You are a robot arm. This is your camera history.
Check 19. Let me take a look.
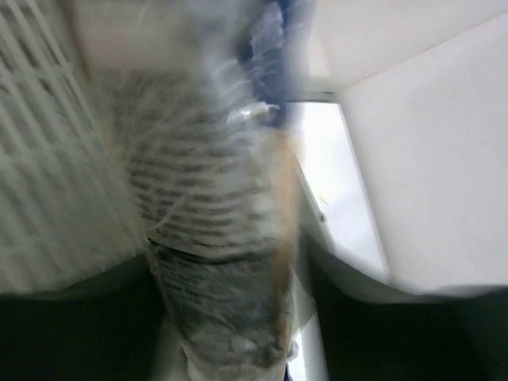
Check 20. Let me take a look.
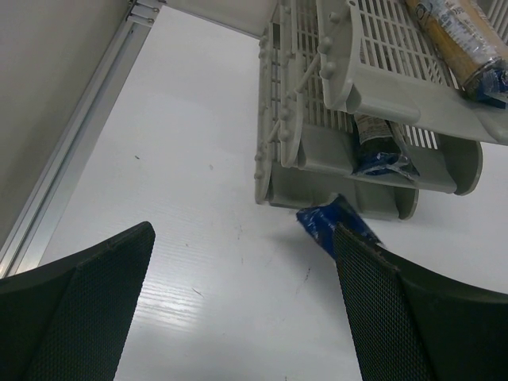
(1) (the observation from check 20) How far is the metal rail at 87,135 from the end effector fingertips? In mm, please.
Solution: 373 millimetres
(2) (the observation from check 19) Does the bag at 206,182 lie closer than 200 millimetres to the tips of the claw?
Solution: yes
